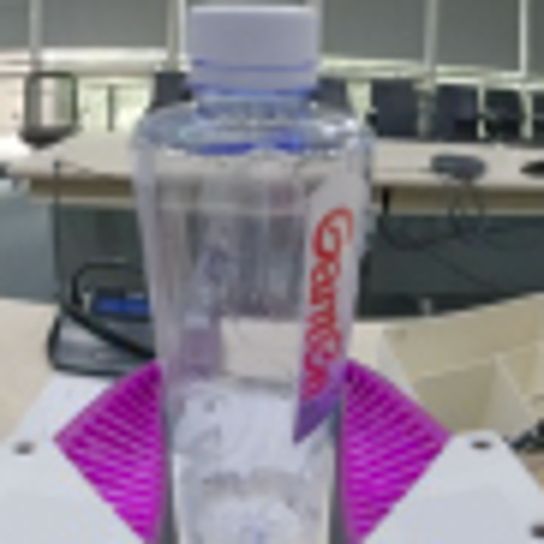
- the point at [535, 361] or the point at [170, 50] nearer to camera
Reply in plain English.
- I'd say the point at [535, 361].
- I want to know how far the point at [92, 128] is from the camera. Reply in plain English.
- Depth: 15.4 ft.
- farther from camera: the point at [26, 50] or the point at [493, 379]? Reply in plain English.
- I think the point at [26, 50].
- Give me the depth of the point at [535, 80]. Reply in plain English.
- Looks like 18.0 ft.
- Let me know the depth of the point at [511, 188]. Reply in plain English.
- 5.5 ft or so.
